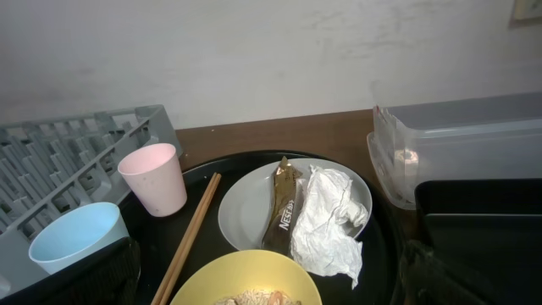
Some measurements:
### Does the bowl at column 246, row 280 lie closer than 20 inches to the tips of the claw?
yes

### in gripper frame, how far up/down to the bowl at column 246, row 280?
down: 5.9 inches

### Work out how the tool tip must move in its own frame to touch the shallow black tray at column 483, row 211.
right: 9.1 inches / down: 4.3 inches / forward: 6.7 inches

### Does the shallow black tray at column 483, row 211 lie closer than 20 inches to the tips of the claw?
yes

